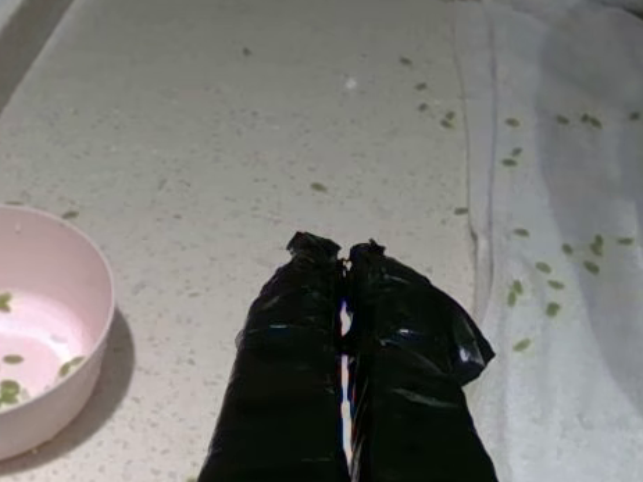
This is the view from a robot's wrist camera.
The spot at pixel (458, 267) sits 0.454m from the camera.
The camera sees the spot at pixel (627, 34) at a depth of 0.619m.
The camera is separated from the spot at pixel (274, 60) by 0.582m.
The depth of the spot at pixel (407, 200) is 0.489m.
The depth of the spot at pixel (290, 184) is 0.493m.
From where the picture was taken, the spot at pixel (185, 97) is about 0.544m away.
